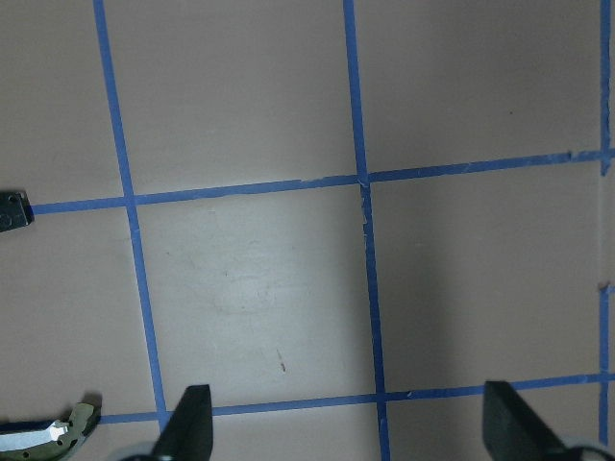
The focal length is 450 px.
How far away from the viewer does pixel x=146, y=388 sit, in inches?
19
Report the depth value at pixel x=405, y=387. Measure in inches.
19
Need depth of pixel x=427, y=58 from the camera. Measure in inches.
17
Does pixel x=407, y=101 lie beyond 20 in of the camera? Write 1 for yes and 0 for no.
0
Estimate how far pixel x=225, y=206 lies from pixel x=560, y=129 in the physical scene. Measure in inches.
14
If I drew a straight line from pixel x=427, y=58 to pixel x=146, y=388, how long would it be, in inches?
18
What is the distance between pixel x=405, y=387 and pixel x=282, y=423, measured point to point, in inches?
6
